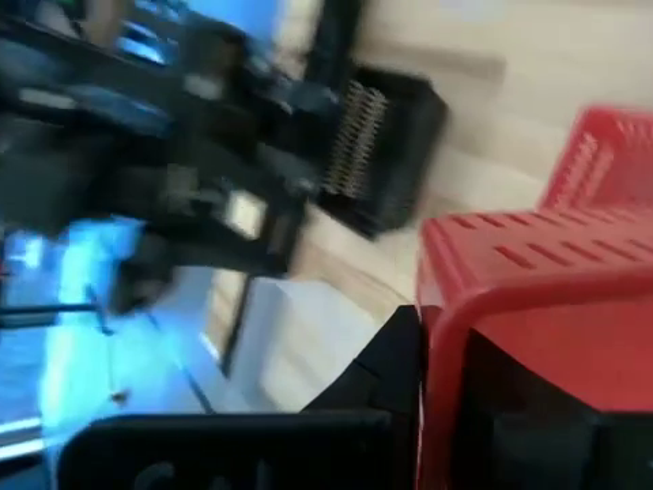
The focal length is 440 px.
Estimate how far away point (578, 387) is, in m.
0.150
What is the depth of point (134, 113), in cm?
22.1
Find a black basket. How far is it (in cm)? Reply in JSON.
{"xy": [393, 117], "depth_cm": 47.3}
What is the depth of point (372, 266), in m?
0.492
